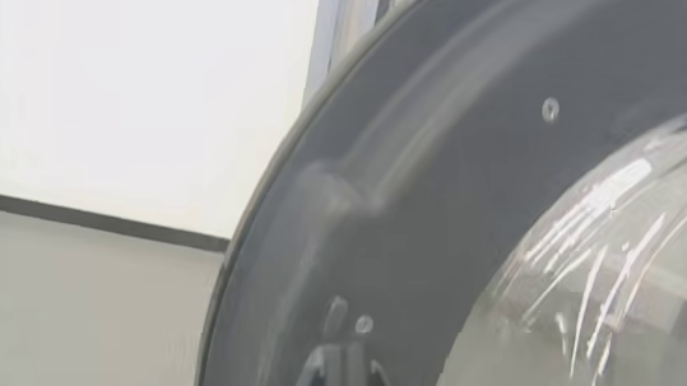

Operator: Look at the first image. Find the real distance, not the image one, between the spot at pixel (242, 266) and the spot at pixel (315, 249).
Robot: About 2.7 centimeters.
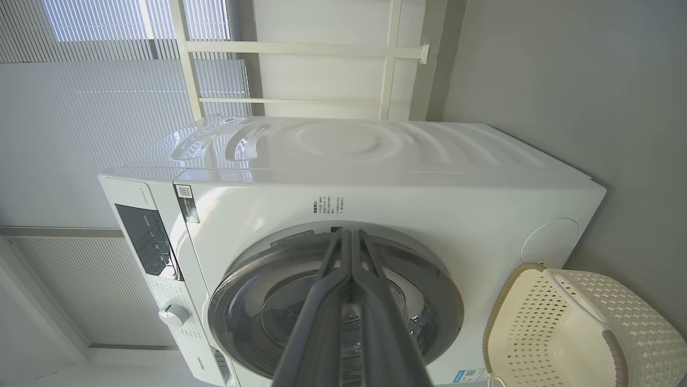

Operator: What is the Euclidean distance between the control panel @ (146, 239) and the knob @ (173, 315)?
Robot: Around 16.2 centimeters.
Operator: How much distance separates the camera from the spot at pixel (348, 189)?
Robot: It's roughly 37.2 centimeters from the lens.
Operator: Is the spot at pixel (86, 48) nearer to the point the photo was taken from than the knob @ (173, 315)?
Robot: no
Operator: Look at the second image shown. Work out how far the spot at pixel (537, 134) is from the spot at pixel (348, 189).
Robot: Around 51.2 centimeters.
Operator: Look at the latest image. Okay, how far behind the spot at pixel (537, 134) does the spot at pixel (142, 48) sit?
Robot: Close to 47.7 centimeters.
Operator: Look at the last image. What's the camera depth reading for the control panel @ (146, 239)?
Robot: Its depth is about 41.9 centimeters.
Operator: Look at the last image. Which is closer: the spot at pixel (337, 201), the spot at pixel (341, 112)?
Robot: The spot at pixel (337, 201).
